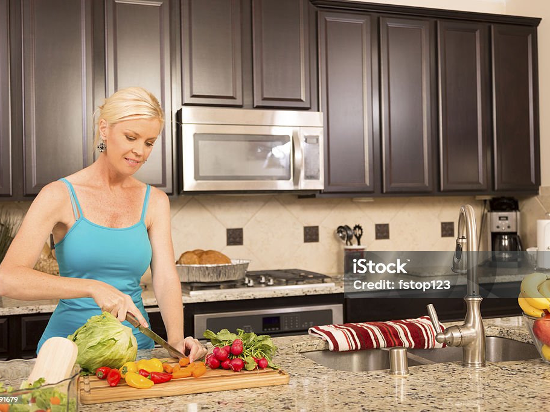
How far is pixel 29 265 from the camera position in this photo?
5.76 feet

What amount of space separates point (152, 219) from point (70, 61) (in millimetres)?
1462

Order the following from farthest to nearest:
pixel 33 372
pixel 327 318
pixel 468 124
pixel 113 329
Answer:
pixel 468 124, pixel 327 318, pixel 113 329, pixel 33 372

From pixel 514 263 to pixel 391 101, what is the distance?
127 centimetres

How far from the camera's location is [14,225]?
3.37 metres

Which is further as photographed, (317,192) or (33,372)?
(317,192)

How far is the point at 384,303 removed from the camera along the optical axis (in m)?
3.35

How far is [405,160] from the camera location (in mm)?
3726

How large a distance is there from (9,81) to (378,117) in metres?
1.99

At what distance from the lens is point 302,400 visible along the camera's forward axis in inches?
53.0

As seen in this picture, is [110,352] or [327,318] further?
[327,318]

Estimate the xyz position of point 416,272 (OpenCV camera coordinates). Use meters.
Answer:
(0.83, 0.39, 3.67)

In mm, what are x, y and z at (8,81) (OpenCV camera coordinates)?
(-1280, -600, 3047)

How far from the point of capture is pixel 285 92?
137 inches

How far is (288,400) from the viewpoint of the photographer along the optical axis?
4.42 feet

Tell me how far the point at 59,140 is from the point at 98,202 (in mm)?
1319

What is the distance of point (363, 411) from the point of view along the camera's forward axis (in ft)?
4.10

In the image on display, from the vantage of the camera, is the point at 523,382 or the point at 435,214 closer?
the point at 523,382

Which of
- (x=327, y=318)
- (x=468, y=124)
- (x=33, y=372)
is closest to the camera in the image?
(x=33, y=372)

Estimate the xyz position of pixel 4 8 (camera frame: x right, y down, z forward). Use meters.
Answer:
(-1.29, -0.95, 3.04)

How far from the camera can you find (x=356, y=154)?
3.62 metres

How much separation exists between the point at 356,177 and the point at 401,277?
2.11ft

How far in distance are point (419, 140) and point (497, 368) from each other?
2.30m
